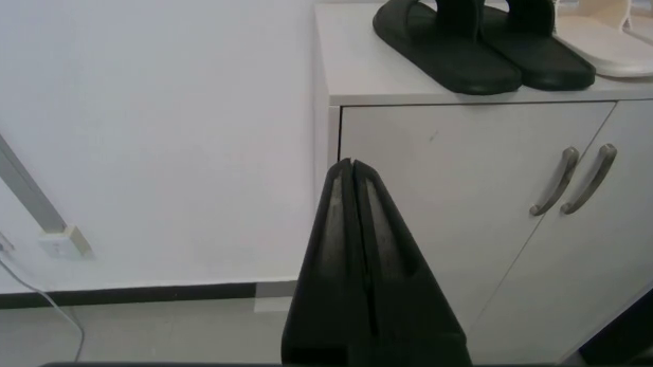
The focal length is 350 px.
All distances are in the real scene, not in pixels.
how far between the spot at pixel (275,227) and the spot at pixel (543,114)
approx. 57.9 centimetres
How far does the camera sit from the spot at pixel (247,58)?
approx. 52.7 centimetres
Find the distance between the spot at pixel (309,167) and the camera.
approx. 66.4 centimetres
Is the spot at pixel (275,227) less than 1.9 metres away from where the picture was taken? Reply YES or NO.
YES
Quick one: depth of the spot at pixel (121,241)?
approx. 75.9 centimetres
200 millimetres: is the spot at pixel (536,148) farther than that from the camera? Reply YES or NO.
YES
